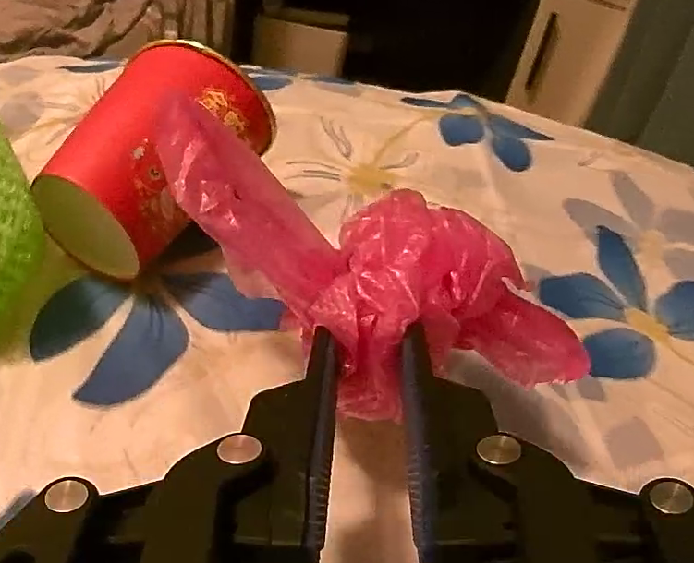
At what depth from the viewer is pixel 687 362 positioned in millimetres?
217

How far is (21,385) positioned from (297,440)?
124 mm

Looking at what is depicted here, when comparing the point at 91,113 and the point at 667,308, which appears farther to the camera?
the point at 667,308

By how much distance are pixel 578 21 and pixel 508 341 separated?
1.220m

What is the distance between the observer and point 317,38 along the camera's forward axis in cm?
130.3

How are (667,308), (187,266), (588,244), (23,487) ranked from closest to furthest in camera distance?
(23,487)
(187,266)
(667,308)
(588,244)

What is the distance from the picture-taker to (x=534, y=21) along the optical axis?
3.651ft

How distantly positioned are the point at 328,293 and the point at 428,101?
0.820 feet

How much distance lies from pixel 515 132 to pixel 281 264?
9.76 inches

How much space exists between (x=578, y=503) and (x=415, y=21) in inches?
57.69

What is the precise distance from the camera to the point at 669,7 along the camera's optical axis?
2.969ft

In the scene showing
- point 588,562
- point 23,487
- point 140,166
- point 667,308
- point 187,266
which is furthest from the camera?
point 667,308

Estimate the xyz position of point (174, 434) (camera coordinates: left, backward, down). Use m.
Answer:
(0.052, -0.161, 0.047)

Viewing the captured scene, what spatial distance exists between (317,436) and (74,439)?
0.105 meters

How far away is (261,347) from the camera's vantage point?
192 millimetres

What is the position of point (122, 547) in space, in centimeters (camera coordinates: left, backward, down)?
(3.1, -6.7, 3.8)

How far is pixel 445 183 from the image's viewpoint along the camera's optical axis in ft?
0.901

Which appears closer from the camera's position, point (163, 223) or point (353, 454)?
point (353, 454)

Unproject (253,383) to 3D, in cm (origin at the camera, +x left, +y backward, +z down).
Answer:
(3.0, -18.1, 3.4)

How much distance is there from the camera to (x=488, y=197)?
0.275 meters

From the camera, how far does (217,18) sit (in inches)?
41.69

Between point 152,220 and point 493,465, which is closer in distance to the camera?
point 493,465

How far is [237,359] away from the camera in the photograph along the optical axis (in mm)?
187
